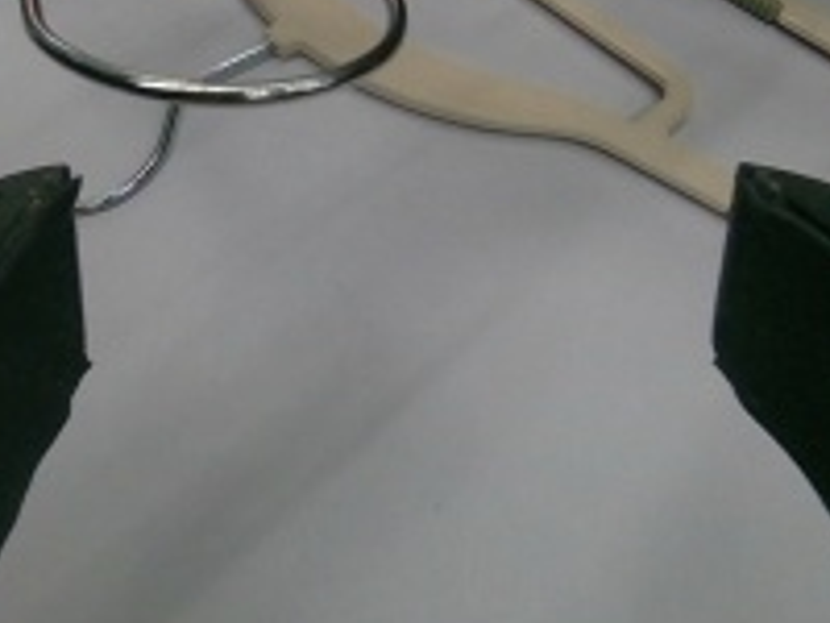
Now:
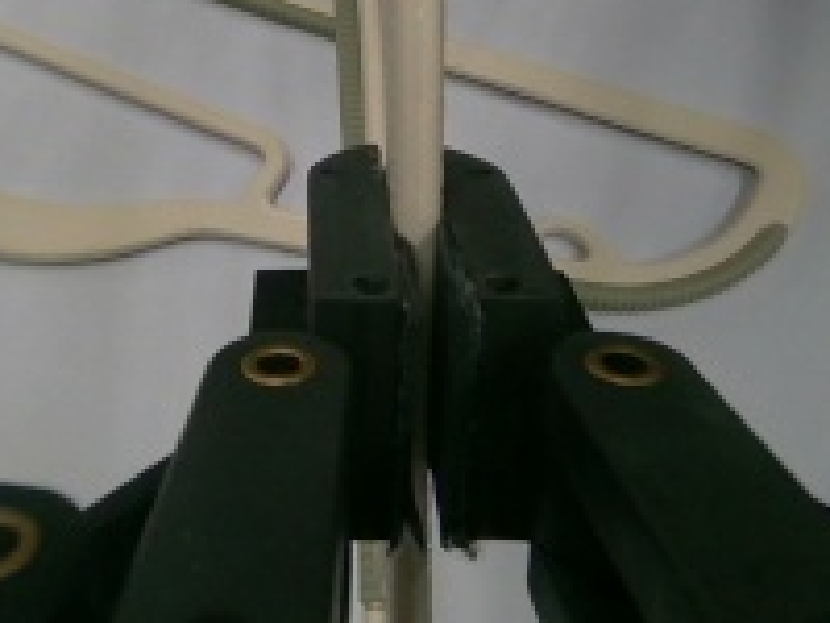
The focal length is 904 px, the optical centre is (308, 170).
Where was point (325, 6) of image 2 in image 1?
out of view
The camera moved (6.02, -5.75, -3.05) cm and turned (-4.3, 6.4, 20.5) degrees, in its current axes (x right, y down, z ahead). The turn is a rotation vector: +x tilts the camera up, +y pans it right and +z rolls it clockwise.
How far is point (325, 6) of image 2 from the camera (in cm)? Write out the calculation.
Match in image 1: out of view, so can't triangulate
Estimated depth ≈ 29.5 cm
